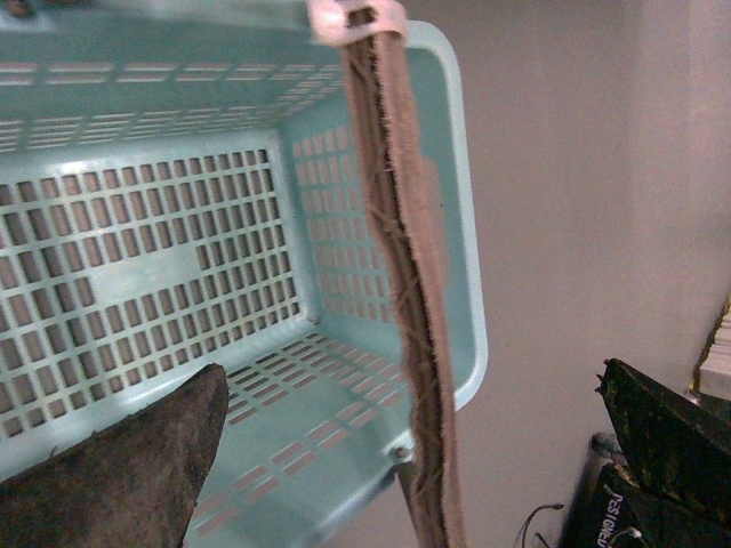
Prompt: How far is the handle at x=400, y=262 from my fingertips? In millimetres, please.
Response: about 36 mm

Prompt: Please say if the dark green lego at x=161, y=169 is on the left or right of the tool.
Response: not in frame

Prompt: Give a pixel on the basket, and its distance along the optical axis in millimetres.
Response: x=150, y=273, 373 mm

